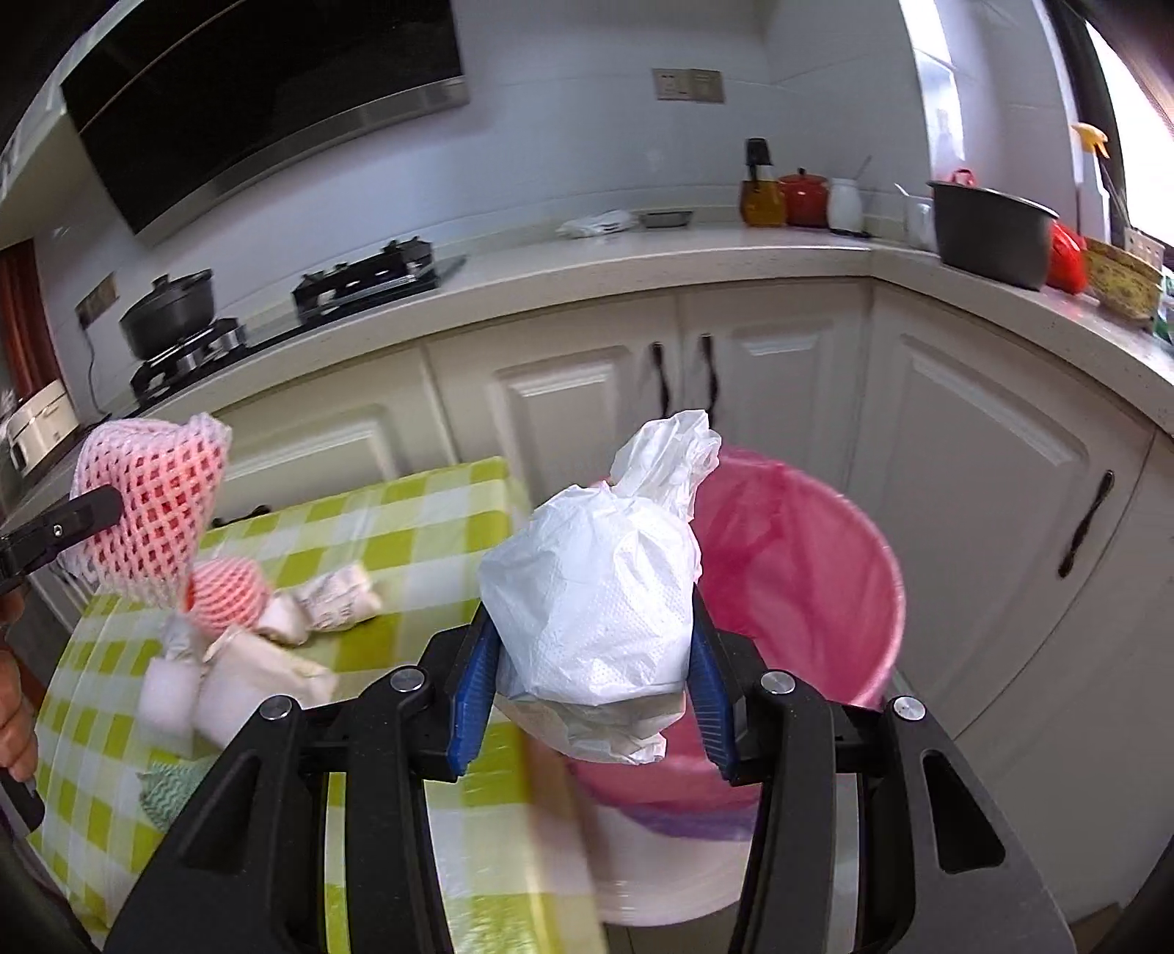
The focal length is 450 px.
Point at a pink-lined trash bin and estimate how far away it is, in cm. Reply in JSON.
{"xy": [800, 574], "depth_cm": 32.2}
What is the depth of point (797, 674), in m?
0.34
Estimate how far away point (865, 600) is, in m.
0.24
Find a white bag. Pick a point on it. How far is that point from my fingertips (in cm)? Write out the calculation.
Where the fingertips would meet: pixel (593, 609), depth ≈ 12.9 cm
White bag: pixel (588, 594), depth ≈ 9.1 cm
Forward = object depth - fingertip depth = 9.1 - 12.9 = -3.8 cm
Right of the fingertips ≈ -0.1 cm
Down from the fingertips ≈ -1.4 cm
Total distance = √(forward² + right² + down²) = √((-3.8)² + (-0.1)² + (-1.4)²) = 4.1 cm
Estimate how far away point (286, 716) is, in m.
0.06
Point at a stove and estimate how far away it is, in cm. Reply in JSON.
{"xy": [401, 269], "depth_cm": 58.2}
